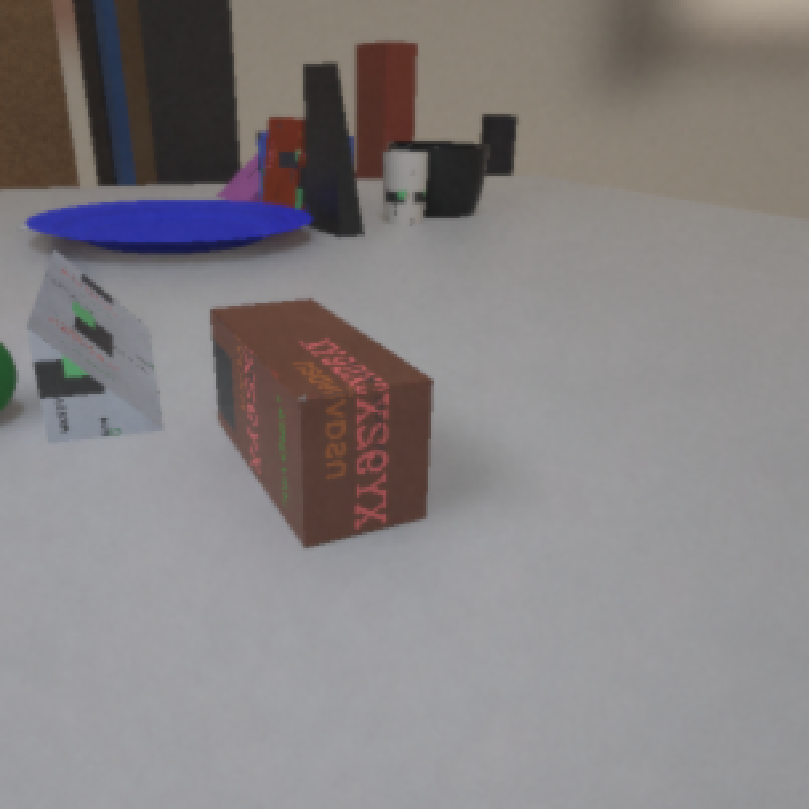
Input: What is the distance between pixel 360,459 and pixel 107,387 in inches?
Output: 5.0 inches
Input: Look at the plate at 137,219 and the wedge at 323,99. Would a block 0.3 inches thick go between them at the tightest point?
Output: yes
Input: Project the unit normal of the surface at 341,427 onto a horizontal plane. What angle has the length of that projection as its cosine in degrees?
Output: 0 deg
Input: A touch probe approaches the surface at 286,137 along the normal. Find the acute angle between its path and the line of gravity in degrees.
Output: 80 deg
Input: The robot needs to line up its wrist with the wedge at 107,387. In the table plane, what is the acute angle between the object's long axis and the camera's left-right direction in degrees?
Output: 70 deg
